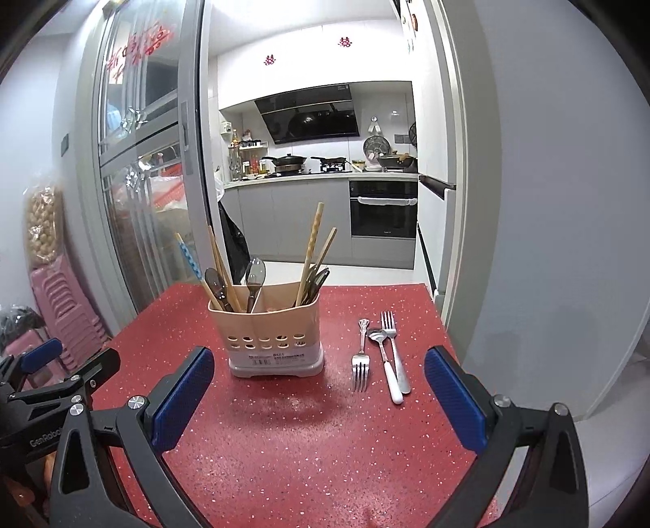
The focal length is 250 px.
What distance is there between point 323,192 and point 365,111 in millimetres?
964

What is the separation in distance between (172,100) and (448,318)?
3.095 ft

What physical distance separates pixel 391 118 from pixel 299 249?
5.043ft

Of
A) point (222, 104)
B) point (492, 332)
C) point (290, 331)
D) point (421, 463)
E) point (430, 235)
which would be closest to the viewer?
point (421, 463)

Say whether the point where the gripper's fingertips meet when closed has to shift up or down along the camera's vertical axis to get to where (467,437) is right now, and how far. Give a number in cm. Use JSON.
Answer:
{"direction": "down", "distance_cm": 2.1}

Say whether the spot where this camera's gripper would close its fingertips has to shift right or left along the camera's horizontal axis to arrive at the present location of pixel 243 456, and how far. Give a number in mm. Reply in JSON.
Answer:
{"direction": "left", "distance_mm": 94}

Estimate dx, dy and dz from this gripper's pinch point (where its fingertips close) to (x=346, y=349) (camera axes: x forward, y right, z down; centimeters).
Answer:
(29.7, 4.9, 9.0)

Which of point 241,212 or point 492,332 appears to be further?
point 241,212

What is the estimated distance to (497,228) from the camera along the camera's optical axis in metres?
0.369

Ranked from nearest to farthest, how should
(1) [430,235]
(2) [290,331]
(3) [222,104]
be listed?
1. (2) [290,331]
2. (1) [430,235]
3. (3) [222,104]

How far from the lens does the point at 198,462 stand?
0.743 feet

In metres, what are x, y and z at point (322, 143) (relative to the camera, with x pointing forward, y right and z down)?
(2.213, 0.042, -1.326)

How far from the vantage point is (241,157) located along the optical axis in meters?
2.306

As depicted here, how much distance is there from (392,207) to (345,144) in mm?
869

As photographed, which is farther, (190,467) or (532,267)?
(532,267)

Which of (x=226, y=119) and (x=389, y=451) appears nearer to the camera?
(x=389, y=451)

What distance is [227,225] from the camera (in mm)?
1035

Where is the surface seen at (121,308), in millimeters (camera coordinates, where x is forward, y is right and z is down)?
(995, -1019, 161)

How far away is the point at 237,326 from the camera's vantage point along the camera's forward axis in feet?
1.076

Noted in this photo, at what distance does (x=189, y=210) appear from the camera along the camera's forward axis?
2.101 feet

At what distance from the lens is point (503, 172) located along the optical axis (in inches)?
12.69

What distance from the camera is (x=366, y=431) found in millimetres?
274

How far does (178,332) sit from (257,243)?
192.5 cm

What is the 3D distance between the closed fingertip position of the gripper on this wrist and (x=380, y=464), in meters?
0.219

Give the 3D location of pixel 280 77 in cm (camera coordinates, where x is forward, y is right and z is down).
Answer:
(167.7, -33.8, -178.3)

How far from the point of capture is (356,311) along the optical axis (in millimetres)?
533

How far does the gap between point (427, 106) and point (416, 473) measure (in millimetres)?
974
